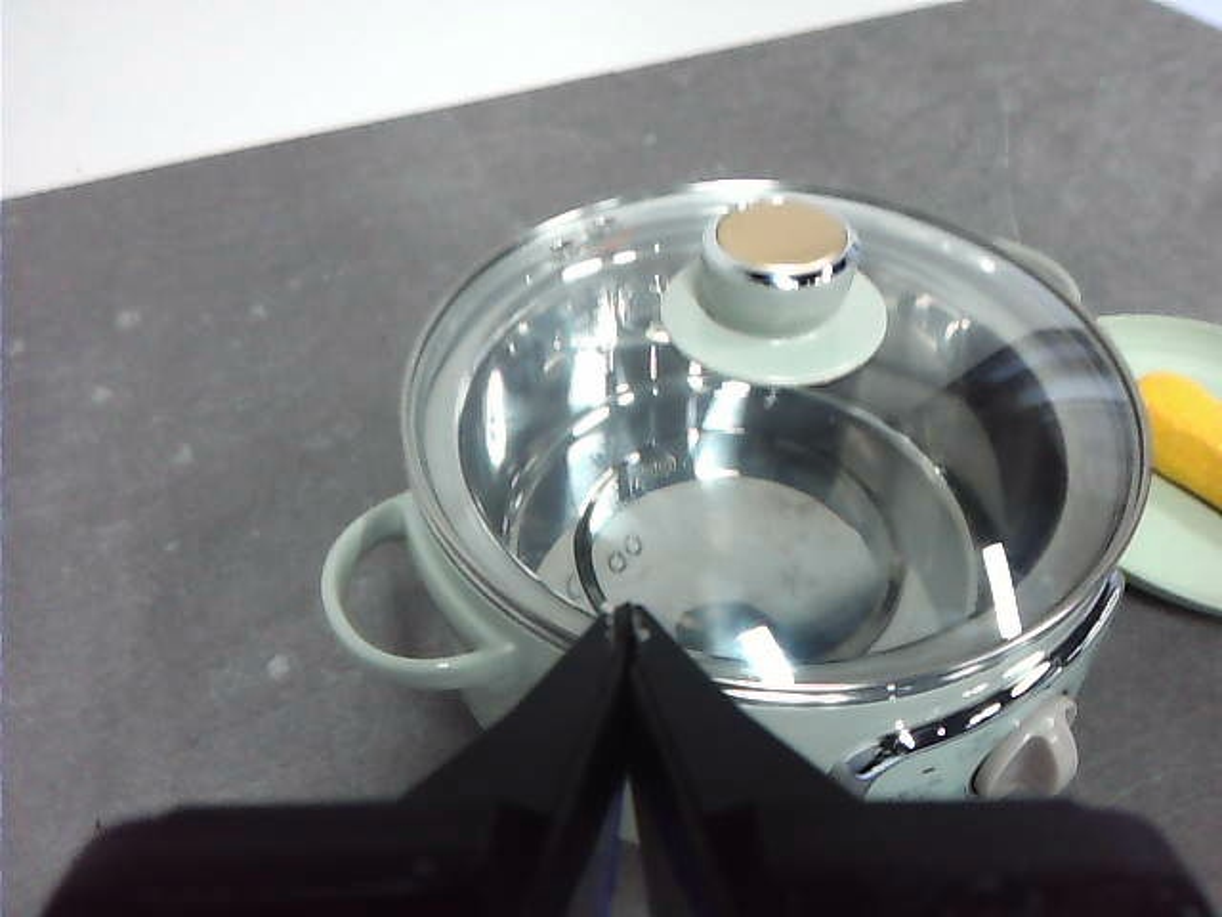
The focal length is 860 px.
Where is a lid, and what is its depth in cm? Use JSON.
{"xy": [749, 497], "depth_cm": 36.8}
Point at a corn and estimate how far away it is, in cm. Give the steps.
Location: (1186, 411)
Edges: (1180, 375), (1180, 486)
Apparent span = 486 − 375 = 111 px
Actual span ≈ 5.9 cm
Distance = focal length × actual span ÷ apparent span = 860 × 5.9 ÷ 111 = 45.7 cm
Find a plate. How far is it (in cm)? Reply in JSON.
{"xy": [1173, 558], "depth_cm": 40.2}
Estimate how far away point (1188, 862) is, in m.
0.317
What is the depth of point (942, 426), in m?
0.342
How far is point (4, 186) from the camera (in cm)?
64.9
